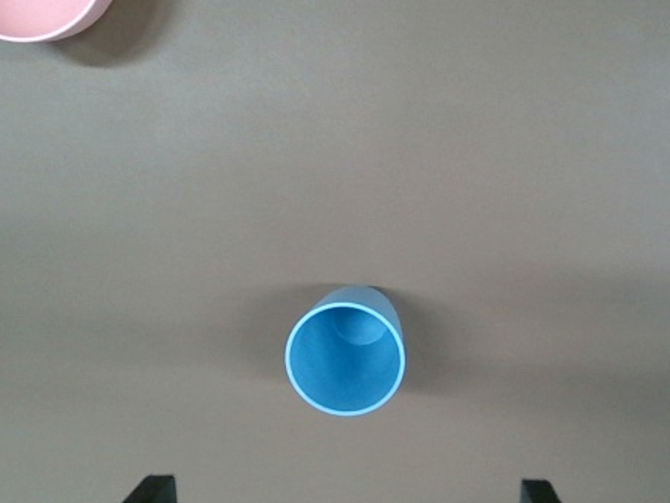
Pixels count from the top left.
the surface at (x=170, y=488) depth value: 15 centimeters
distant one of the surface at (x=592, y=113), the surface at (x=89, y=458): the surface at (x=89, y=458)
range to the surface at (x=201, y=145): 48 centimeters
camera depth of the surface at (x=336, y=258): 48 centimeters
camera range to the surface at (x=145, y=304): 51 centimeters
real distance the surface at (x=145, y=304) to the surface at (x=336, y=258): 17 centimeters
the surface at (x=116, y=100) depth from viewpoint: 48 centimeters
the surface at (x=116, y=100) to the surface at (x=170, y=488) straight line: 40 centimeters
